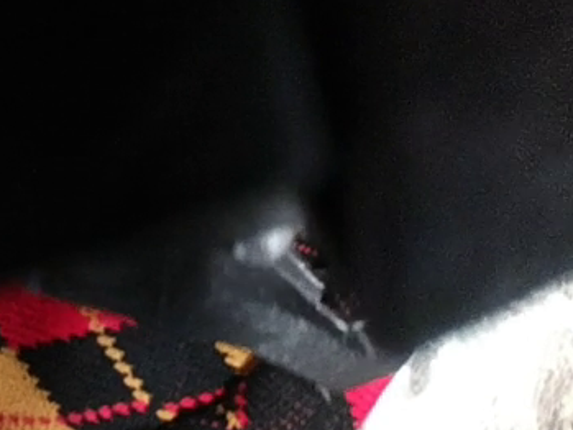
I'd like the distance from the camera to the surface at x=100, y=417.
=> 10.3 centimeters
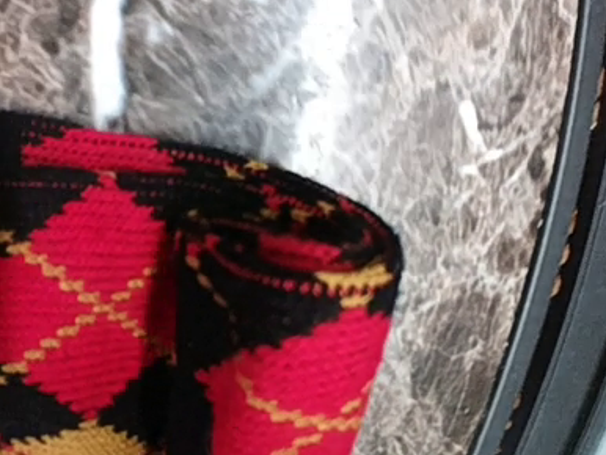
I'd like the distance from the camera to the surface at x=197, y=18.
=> 8.6 centimeters
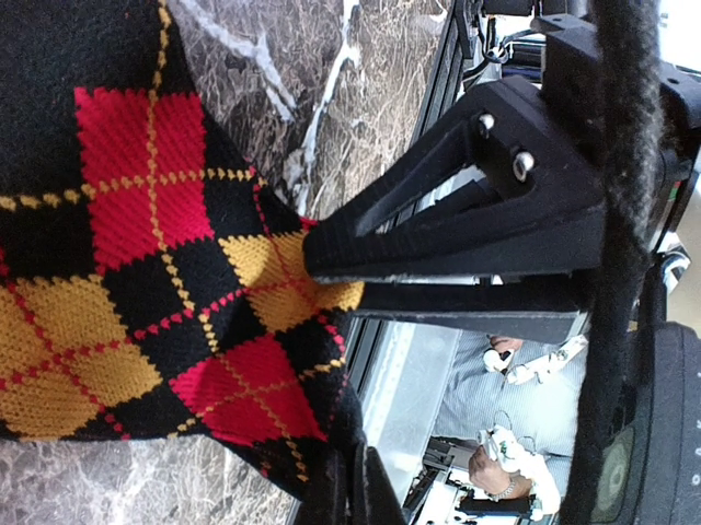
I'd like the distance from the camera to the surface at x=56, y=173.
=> 5.0 centimeters
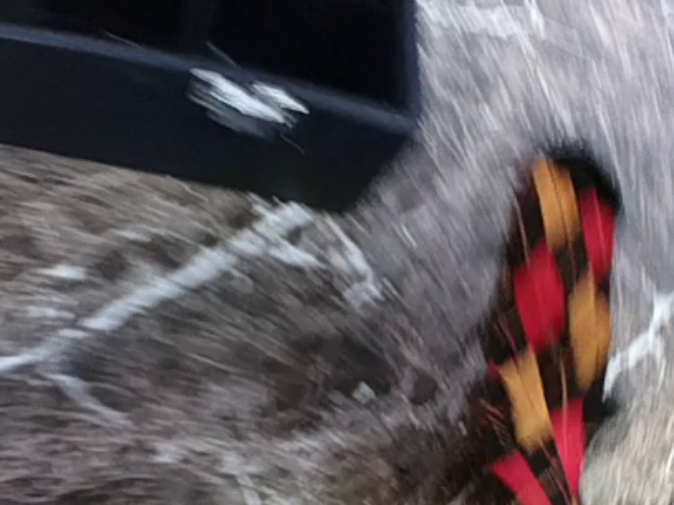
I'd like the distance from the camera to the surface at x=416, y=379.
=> 24.6 centimeters
